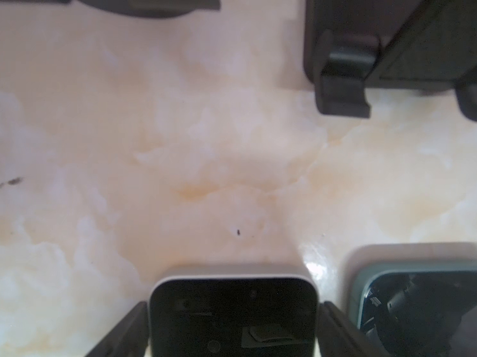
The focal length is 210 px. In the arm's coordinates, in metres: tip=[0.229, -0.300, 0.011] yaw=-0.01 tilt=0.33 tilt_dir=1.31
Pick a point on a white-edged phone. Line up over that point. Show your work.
White-edged phone: pixel (233, 331)
Where the gripper would land: (230, 315)
Gap right in the picture ≈ 0.001 m
Gap up in the picture ≈ -0.005 m
Picture right, in the arm's axes = (cos(yaw), sin(yaw)) = (cos(-0.01), sin(-0.01)) = (1.000, -0.010)
Picture up, in the arm's axes = (-sin(yaw), cos(yaw)) = (0.010, 1.000)
Move = gap right · picture right + gap up · picture up = 0.001 · (1.000, -0.010) + (-0.005) · (0.010, 1.000) = (0.001, -0.005) m
Goal = tip + move = (0.229, -0.300) + (0.001, -0.005) = (0.230, -0.305) m
Length of the move = √(0.001² + (-0.005)²) = 0.005 m
Lined up to begin with (within 0.02 m)? 0.005 < 0.02, so yes
